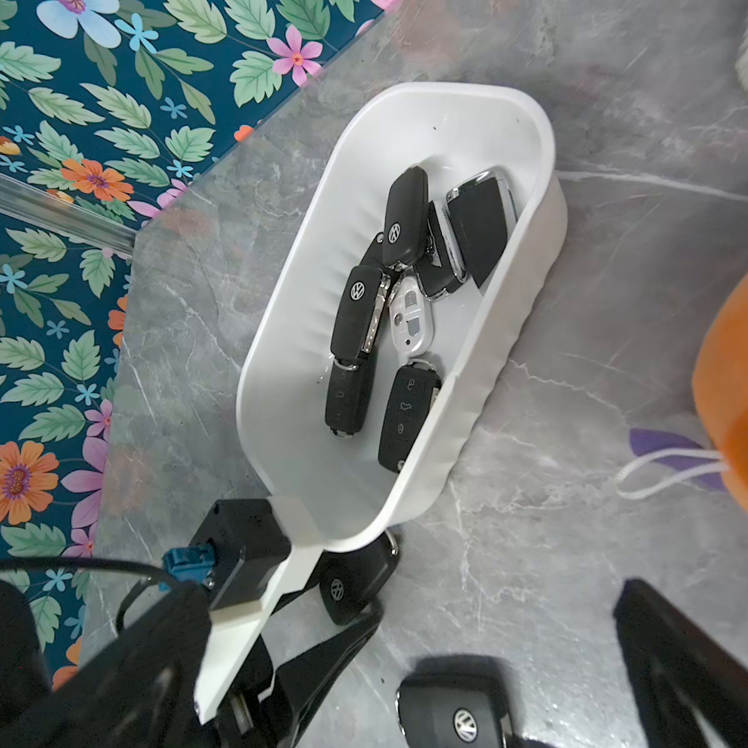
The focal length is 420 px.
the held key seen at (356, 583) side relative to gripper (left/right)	Left.
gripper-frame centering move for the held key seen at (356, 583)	26mm left, then 147mm down.
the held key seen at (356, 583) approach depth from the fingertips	118mm.
